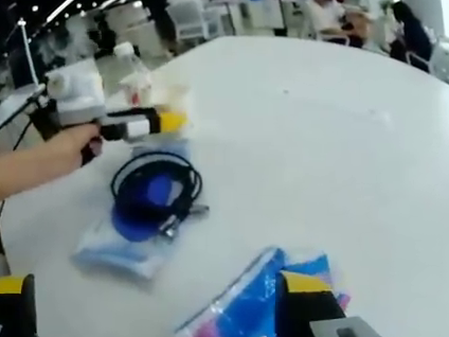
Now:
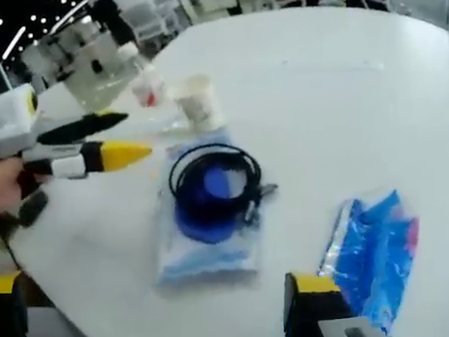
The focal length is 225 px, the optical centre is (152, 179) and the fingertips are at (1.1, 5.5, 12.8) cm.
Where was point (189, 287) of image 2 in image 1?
[98, 272]
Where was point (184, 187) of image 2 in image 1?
[129, 184]
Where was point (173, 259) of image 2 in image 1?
[94, 242]
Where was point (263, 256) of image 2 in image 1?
[166, 269]
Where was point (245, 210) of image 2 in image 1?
[164, 221]
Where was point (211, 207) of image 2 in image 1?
[140, 208]
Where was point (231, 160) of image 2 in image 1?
[179, 172]
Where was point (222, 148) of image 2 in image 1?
[176, 159]
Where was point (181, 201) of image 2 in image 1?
[121, 196]
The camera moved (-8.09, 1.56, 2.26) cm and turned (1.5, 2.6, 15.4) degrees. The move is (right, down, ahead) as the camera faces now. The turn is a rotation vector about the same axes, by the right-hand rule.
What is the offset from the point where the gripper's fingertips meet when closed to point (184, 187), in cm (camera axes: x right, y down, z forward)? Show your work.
In image 1: (129, 184)
Lens distortion: small
Without the rotation = (129, 184) rotated by (-1.5, -2.6, -15.4) degrees = (122, 197)
Shift in x = 122 - 184 = -62 px
Pixels from centre = 122 - 152 = -30 px
Depth = (focal length * move right - pixels from centre * move ahead) / shift = (225 * (-8.09) - (-30) * 2.26) / (-62) = (-1820.25 - (-67.8)) / (-62) = -1752.45 / (-62) = 28.3 cm
Right of the camera = (x - centre x) * depth / focal length = (184 - 152) * 28.3 / 225 = 4.0 cm
Down from the camera = (y - centre y) * depth / focal length = (187 - 179) * 28.3 / 225 = 1.0 cm
From the fingertips = (right, down, depth) - fingertips = (4.0, 1.0, 28.3) - (1.1, 5.5, 12.8) = (2.9, -4.5, 15.5) cm
Between the fingers? no
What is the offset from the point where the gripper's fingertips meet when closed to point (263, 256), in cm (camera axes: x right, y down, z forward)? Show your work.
In image 1: (166, 269)
Lens distortion: too large to triangulate
Estimated depth: about 19.6 cm
Right of the camera: about 11.0 cm
Down from the camera: about 7.8 cm
From the fingertips = (right, down, depth) - fingertips = (11.0, 7.8, 19.6) - (1.1, 5.5, 12.8) = (9.9, 2.3, 6.8) cm
Between the fingers? no
